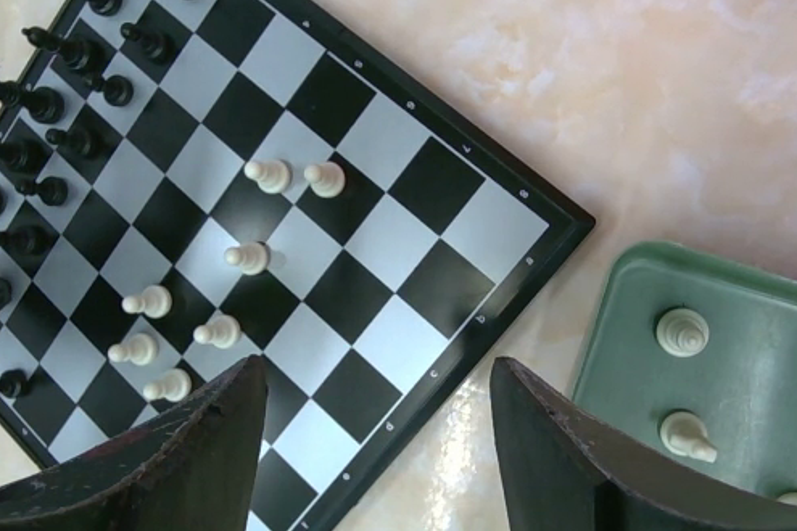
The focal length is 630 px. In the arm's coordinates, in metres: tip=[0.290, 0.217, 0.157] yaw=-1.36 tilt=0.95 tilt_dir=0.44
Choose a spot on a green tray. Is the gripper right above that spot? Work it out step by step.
Green tray: pixel (792, 343)
Where the gripper would land: (471, 345)
Error right in the picture ≈ 0.126 m
Error up in the picture ≈ 0.003 m
Picture right, in the arm's axes = (cos(yaw), sin(yaw)) = (cos(-1.36), sin(-1.36)) = (0.209, -0.978)
Picture up, in the arm's axes = (-sin(yaw), cos(yaw)) = (0.978, 0.209)
Move = error right × picture right + error up × picture up = 0.126 × (0.209, -0.978) + 0.003 × (0.978, 0.209) = (0.029, -0.123) m
Goal = tip + move = (0.290, 0.217) + (0.029, -0.123) = (0.319, 0.094) m
Distance to move = √(0.029² + (-0.123)²) = 0.126 m
Lined up (within 0.02 m)? 0.126 ≥ 0.02, so no
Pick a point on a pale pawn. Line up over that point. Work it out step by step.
Pale pawn: pixel (139, 351)
Where the gripper would land: (471, 345)
Error right in the picture ≈ -0.162 m
Error up in the picture ≈ -0.006 m
Picture right, in the arm's axes = (cos(yaw), sin(yaw)) = (cos(-1.36), sin(-1.36)) = (0.209, -0.978)
Picture up, in the arm's axes = (-sin(yaw), cos(yaw)) = (0.978, 0.209)
Move = error right × picture right + error up × picture up = -0.162 × (0.209, -0.978) + (-0.006) × (0.978, 0.209) = (-0.040, 0.157) m
Goal = tip + move = (0.290, 0.217) + (-0.040, 0.157) = (0.250, 0.374) m
Distance to move = √((-0.040)² + 0.157²) = 0.162 m
Lined up already (within 0.02 m)? 0.162 ≥ 0.02, so no
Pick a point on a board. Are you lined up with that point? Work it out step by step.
Board: pixel (396, 279)
Where the gripper would land: (471, 345)
Error right in the picture ≈ -0.033 m
Error up in the picture ≈ 0.028 m
Picture right, in the arm's axes = (cos(yaw), sin(yaw)) = (cos(-1.36), sin(-1.36)) = (0.209, -0.978)
Picture up, in the arm's axes = (-sin(yaw), cos(yaw)) = (0.978, 0.209)
Move = error right × picture right + error up × picture up = -0.033 × (0.209, -0.978) + 0.028 × (0.978, 0.209) = (0.020, 0.038) m
Goal = tip + move = (0.290, 0.217) + (0.020, 0.038) = (0.310, 0.255) m
Distance to move = √(0.020² + 0.038²) = 0.043 m
Lined up (within 0.02 m)? 0.043 ≥ 0.02, so no
